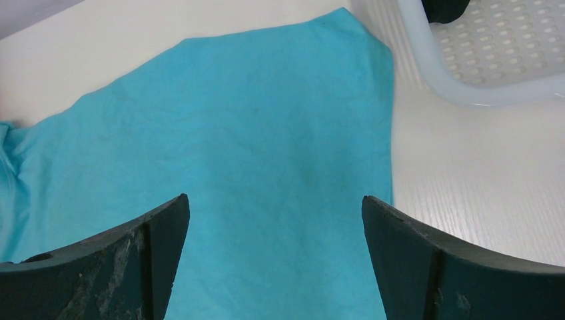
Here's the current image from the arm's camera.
distance from camera to the surface at (122, 59)? Answer in a sentence.

From the lens, the surface at (122, 59) is about 15.8 in away.

Determine whether the surface at (213, 229) is positioned farther from the camera than the surface at (132, 97).

no

How far does the camera sit from the surface at (434, 269)? Answer in a sentence.

The depth at the surface at (434, 269) is 3.2 in.

Which has the lower depth value, the surface at (34, 93) or the surface at (288, 23)? Answer in a sentence.

Looking at the surface at (34, 93) and the surface at (288, 23), the camera sits closer to the surface at (288, 23).

i need the depth for the surface at (379, 73)
Answer in a sentence.

The surface at (379, 73) has a depth from the camera of 11.6 in.

I'd like to know the distance between the surface at (213, 229) and the surface at (288, 23). Answer in a sentence.

A string stretched from the surface at (213, 229) to the surface at (288, 23) would measure 9.9 in.

Quick check: how far is the surface at (379, 73) from the surface at (132, 97)? Answer in a sentence.

The straight-line distance between the surface at (379, 73) and the surface at (132, 97) is 12.4 in.

